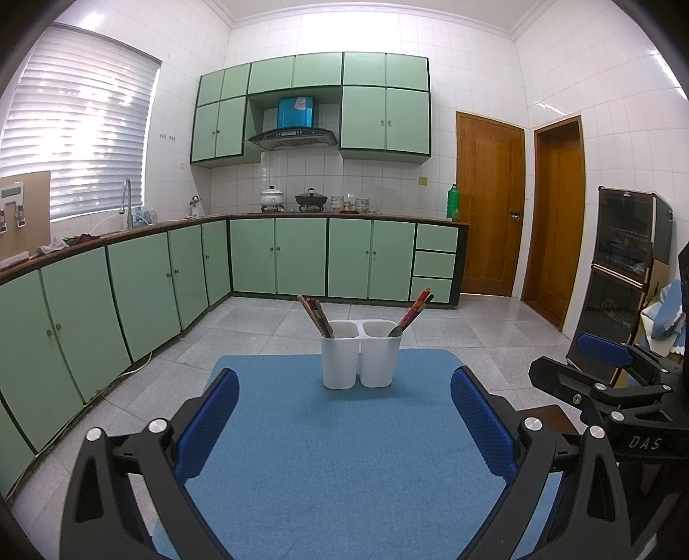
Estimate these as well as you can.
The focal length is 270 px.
Input: What is the depth value of the surface at column 406, row 454?
Output: 1.1 ft
Input: Is there a range hood in view?
Output: yes
Input: Tell me the distance from the camera to the surface at column 448, row 290.
Output: 7.2 ft
